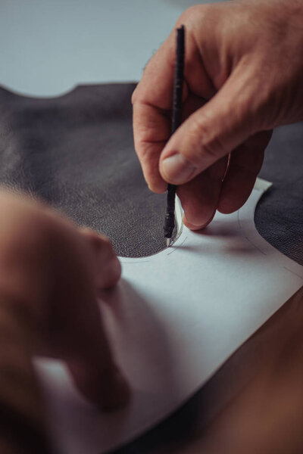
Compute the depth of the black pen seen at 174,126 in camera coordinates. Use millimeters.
334

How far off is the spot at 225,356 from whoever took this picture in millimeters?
300

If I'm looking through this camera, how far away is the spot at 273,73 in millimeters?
311

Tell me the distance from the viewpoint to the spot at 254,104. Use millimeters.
311

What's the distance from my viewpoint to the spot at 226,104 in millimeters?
311

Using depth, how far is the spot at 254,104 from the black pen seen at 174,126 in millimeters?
45

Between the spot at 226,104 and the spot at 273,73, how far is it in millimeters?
28

